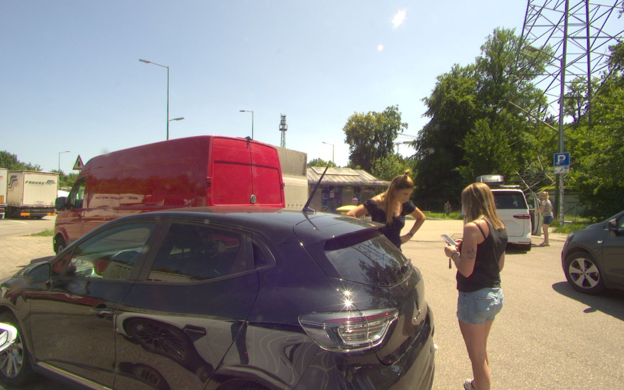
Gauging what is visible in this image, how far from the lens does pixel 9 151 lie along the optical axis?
68.0 m

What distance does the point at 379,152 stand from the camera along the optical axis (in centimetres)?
6341

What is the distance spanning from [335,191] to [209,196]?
25111mm

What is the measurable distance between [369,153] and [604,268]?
61.5 m

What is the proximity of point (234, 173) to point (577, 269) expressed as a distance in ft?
19.3

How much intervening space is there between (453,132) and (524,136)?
34.2 ft

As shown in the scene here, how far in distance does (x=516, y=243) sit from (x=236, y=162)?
4080 mm

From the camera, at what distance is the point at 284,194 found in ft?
20.5

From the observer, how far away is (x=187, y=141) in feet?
17.3

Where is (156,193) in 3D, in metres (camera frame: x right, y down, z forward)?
(-2.64, -0.02, 5.58)

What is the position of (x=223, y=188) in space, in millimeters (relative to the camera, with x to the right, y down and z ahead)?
(-1367, -98, 5042)

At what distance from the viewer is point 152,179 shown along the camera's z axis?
224 inches

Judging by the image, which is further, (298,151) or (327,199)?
(327,199)

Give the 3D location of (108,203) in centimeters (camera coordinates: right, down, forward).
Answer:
(-410, 16, 657)

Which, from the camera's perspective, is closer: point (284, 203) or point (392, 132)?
point (284, 203)

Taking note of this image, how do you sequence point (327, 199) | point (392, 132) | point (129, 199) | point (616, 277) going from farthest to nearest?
point (392, 132) > point (327, 199) > point (129, 199) > point (616, 277)

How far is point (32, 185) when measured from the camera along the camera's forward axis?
27305mm

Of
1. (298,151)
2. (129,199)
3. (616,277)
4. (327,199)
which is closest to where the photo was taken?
(616,277)

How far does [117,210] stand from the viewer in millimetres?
6252

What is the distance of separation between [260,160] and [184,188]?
134 cm

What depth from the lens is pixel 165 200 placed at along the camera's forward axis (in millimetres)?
5402

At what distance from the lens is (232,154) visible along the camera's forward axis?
206 inches

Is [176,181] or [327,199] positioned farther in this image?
[327,199]
